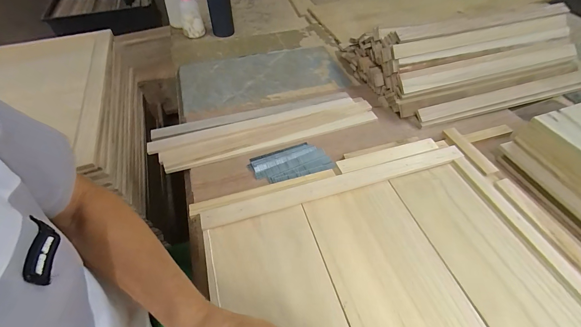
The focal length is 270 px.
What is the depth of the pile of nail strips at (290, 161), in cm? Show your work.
Edge pixels: (251, 171), (325, 153)
Actual size ≈ 13.5 cm
Apparent size = sqrt((325 - 251)^2 + (171 - 153)^2) = 76 px
Distance = focal length * actual size / apparent size = 270 * 13.5 / 76 = 48.0 cm
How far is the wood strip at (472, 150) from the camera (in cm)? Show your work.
Edge pixels: (444, 129), (493, 174)
Actual size ≈ 11.7 cm
Apparent size = sqrt((493 - 444)^2 + (174 - 129)^2) = 67 px
Distance = focal length * actual size / apparent size = 270 * 11.7 / 67 = 47.1 cm
